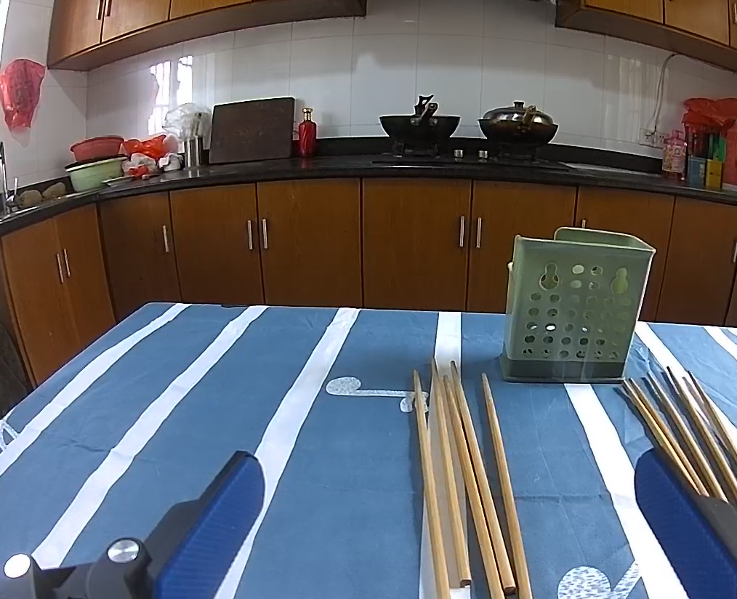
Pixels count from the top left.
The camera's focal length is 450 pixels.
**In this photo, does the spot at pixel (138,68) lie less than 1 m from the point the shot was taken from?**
no

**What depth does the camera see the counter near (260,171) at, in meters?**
1.548 m

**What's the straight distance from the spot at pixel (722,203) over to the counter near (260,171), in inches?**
70.5 in

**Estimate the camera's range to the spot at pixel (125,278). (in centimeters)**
173.1 cm

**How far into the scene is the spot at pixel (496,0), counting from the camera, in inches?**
67.0 in

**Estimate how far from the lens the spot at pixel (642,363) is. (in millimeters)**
430 mm

